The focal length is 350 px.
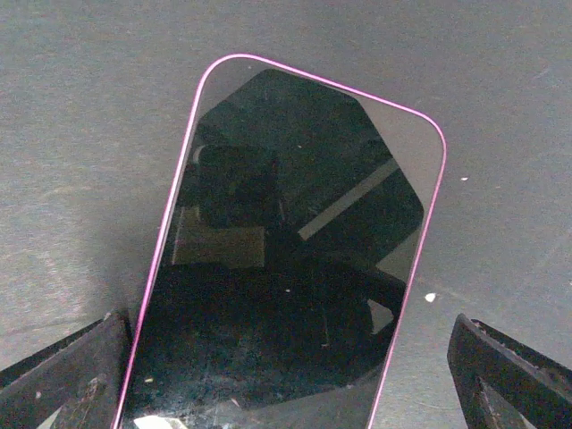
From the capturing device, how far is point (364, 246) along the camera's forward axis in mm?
106

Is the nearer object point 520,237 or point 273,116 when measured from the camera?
point 273,116

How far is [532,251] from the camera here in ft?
0.392

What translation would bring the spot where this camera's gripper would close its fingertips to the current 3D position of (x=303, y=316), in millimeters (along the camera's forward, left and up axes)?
(7, -4, 4)

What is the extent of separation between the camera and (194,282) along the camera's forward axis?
0.096m

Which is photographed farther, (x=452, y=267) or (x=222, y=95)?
(x=452, y=267)

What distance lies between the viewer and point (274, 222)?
0.325 feet

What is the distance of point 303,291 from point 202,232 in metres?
0.034

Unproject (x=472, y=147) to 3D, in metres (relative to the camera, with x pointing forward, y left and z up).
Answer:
(0.112, -0.060, 0.022)

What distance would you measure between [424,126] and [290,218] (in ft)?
0.165

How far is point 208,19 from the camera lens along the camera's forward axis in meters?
0.095

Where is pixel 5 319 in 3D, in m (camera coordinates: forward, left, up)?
(0.092, 0.074, -0.027)

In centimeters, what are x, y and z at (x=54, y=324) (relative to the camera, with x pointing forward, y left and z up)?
(9.4, 6.3, -2.9)

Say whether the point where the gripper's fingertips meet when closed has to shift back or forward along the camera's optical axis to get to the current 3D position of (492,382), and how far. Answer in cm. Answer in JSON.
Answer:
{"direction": "back", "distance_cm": 2.0}

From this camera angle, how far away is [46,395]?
0.065m

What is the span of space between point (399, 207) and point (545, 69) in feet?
0.224

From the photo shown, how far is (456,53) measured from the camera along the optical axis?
10.8 cm

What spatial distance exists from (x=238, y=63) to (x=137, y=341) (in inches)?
3.16

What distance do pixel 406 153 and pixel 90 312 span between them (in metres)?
0.102

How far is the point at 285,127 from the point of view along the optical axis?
98mm

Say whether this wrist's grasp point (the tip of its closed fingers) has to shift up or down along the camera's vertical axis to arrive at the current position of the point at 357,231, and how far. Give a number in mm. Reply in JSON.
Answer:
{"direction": "up", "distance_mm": 29}

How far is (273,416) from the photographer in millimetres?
104

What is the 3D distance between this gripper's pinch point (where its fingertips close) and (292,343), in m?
0.009

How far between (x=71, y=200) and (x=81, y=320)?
3.3 cm
